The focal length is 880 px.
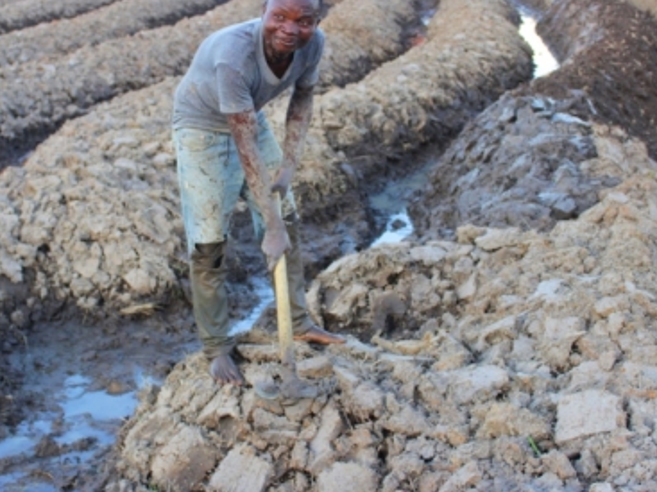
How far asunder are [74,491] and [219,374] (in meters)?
0.93

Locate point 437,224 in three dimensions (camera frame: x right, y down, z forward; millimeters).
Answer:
(871, -174, 7123)

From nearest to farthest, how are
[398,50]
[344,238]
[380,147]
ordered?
1. [344,238]
2. [380,147]
3. [398,50]

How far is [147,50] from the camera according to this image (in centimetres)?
1200

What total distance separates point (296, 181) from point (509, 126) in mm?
2117

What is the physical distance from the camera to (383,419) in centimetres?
386

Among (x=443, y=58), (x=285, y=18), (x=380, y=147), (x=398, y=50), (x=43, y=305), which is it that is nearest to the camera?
(x=285, y=18)

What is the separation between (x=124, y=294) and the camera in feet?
19.5

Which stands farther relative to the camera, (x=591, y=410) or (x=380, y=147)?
(x=380, y=147)

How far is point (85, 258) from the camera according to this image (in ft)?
19.9

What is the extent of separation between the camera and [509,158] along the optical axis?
736 centimetres

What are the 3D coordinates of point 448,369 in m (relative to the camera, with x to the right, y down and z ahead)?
(0.56, 0.58, 4.22)

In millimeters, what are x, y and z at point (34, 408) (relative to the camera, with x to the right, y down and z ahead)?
(-1680, 933, 4980)

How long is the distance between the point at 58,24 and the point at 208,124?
1132 cm

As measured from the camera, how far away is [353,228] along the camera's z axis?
24.0 ft

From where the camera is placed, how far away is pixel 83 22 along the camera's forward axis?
46.7 ft

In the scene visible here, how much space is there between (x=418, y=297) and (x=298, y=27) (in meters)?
2.27

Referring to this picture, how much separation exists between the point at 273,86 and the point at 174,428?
1.64 metres

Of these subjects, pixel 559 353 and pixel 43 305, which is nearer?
pixel 559 353

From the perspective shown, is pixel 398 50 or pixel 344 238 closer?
pixel 344 238

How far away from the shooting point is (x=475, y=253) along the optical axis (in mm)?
5484

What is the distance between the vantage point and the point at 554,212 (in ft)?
20.1

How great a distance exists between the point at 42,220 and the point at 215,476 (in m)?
3.00
